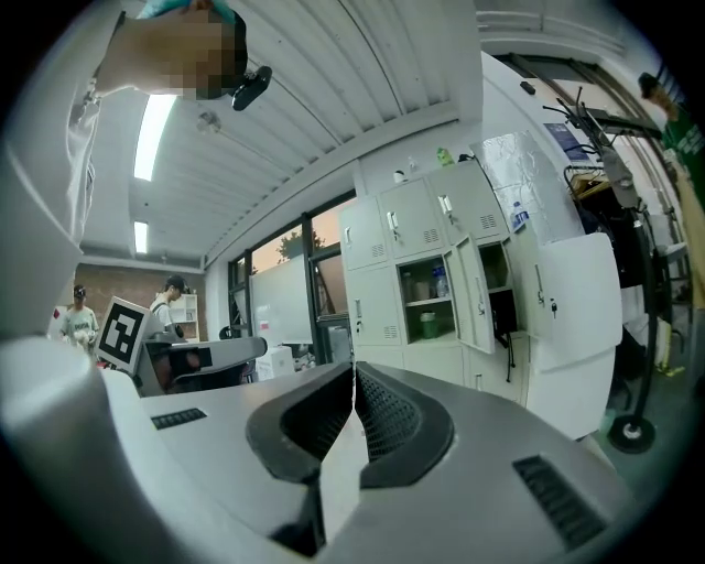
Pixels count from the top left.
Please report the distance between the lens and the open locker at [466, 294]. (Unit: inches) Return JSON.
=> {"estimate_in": 23}
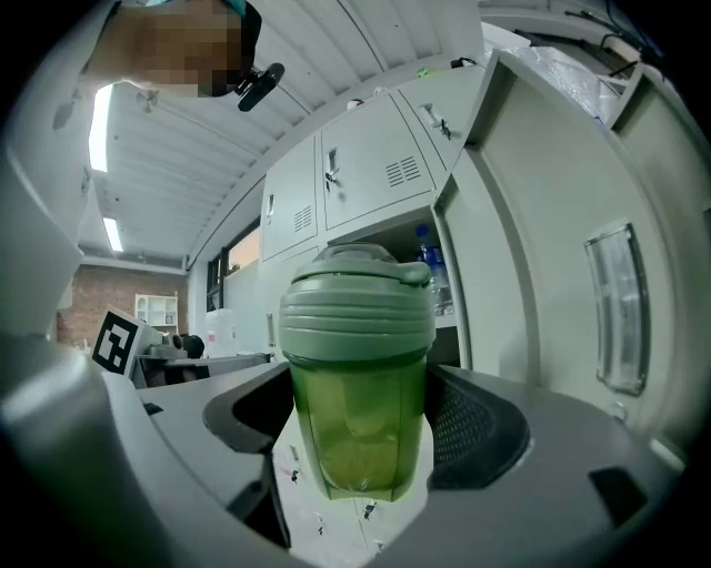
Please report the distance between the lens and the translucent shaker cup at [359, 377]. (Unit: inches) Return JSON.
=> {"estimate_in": 2}
